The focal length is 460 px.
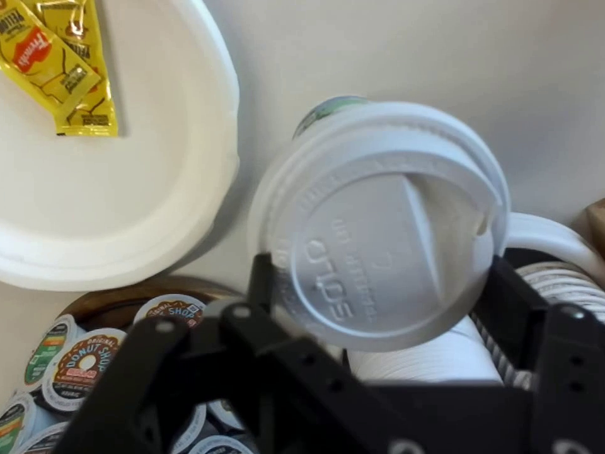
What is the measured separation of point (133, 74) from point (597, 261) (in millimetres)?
313

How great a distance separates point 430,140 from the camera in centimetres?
14.1

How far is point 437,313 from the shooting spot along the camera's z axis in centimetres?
16.5

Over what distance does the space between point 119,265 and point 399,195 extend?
219 millimetres

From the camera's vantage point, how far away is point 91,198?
29.1 cm

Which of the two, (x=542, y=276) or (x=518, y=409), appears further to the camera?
(x=542, y=276)

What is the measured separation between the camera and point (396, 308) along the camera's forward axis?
0.163 metres

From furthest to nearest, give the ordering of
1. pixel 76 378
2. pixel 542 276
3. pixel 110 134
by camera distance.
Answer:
pixel 542 276
pixel 110 134
pixel 76 378

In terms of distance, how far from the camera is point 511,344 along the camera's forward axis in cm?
13.8

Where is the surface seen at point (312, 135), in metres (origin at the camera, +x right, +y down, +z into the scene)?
(0.003, -0.028, 0.142)

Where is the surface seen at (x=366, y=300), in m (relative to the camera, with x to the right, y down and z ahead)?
(0.022, 0.025, 0.160)

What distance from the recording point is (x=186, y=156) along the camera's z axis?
0.281 m

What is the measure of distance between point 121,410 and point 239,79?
0.712 ft

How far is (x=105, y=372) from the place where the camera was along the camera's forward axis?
9.5cm

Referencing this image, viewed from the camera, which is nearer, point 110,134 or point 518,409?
point 518,409

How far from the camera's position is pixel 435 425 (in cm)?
8.5

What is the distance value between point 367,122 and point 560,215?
24.7cm

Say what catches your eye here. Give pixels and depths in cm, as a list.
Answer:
- lid [380, 221]: 14.7 cm
